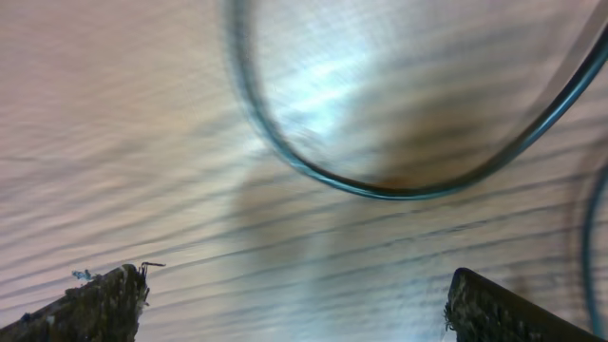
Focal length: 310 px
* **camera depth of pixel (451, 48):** 11.9 centimetres
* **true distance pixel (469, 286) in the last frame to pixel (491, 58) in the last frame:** 8.5 centimetres
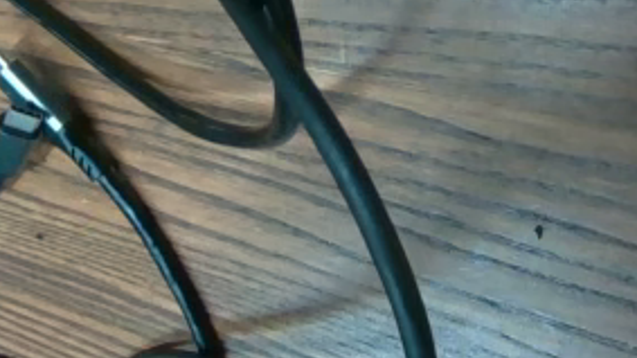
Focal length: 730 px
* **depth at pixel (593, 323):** 15.4 centimetres
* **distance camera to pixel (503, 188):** 15.1 centimetres
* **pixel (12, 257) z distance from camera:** 21.8 centimetres
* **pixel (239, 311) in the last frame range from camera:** 19.0 centimetres
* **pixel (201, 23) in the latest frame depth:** 16.5 centimetres
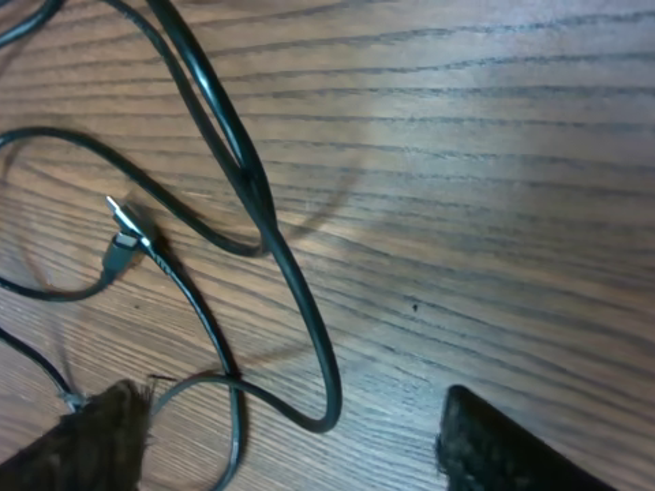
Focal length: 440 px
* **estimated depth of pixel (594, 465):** 15.3 centimetres
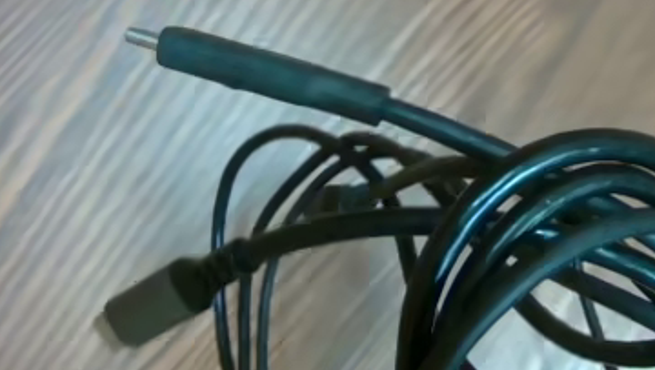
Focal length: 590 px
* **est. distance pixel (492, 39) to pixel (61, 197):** 23.7 centimetres
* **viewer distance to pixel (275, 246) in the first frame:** 15.1 centimetres
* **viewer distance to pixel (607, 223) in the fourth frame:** 9.4 centimetres
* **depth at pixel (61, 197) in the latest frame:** 30.8 centimetres
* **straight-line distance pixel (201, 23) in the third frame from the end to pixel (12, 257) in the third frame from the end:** 10.3 centimetres
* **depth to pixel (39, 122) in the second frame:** 18.1 centimetres
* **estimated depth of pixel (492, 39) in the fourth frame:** 32.7 centimetres
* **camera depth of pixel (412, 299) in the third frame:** 16.1 centimetres
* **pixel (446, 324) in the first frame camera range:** 13.9 centimetres
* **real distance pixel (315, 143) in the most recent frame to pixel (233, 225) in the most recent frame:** 5.9 centimetres
